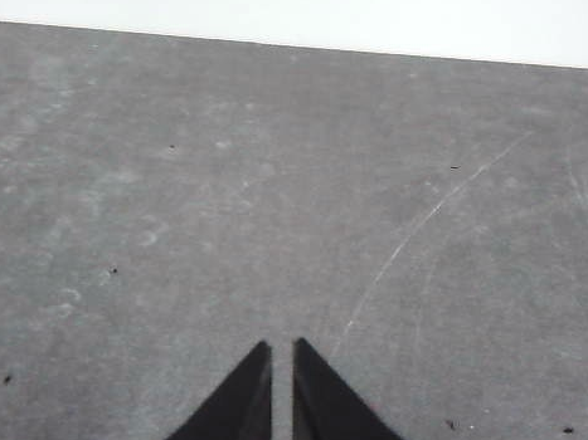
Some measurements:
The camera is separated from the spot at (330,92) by 569 millimetres.
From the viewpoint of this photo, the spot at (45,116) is 469 millimetres away.
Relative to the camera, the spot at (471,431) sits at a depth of 249 millimetres.
